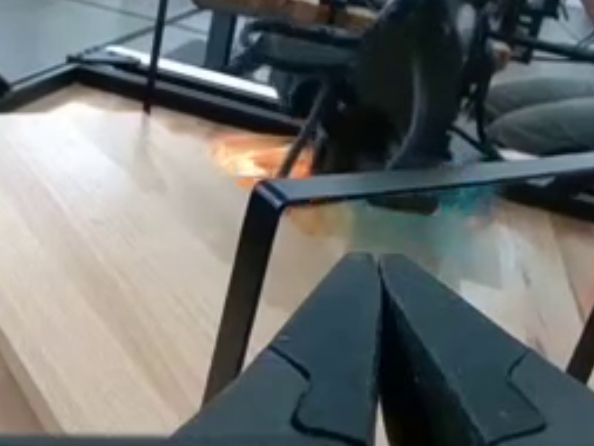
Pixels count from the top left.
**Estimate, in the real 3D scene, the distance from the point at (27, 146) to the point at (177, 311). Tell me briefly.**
That's roughly 20.6 centimetres.

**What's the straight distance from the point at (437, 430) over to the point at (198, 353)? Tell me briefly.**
My estimate is 28.2 centimetres.

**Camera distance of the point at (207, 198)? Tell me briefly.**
The point at (207, 198) sits about 50.5 centimetres away.

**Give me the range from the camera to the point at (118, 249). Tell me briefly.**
Approximately 41.4 centimetres.

